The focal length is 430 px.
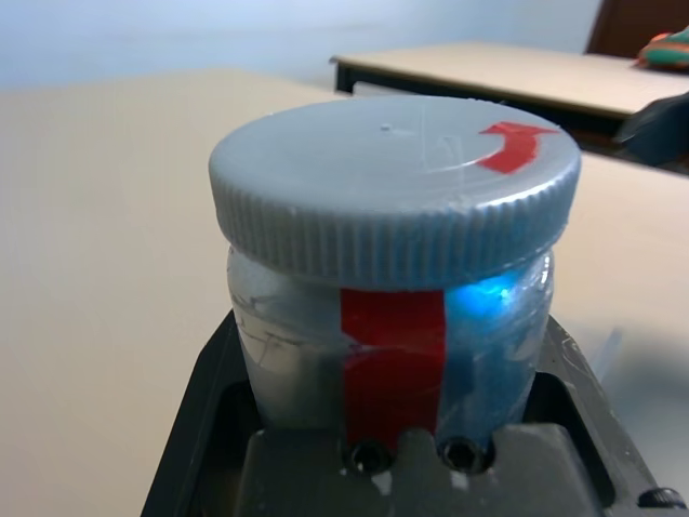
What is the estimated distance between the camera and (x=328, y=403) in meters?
0.068

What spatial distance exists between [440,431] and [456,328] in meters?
0.019

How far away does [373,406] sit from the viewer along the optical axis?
66 mm

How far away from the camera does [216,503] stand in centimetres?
6.8

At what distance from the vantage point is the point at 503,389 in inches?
2.70

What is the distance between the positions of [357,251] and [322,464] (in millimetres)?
31

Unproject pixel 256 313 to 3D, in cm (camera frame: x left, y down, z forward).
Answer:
(1.4, 0.9, 6.8)

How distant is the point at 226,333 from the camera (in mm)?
92

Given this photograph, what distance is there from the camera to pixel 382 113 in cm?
8.3

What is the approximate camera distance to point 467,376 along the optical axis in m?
0.064

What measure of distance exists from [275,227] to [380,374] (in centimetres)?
2.7

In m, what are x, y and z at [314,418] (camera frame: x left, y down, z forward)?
(0.005, 0.027, 0.071)

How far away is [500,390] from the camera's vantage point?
0.068 metres

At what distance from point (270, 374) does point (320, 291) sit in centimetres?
2.0

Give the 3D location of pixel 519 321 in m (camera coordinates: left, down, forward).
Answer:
(-0.027, 0.010, 0.065)

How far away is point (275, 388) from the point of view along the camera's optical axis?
0.073 m

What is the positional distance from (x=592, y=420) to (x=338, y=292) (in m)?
0.048
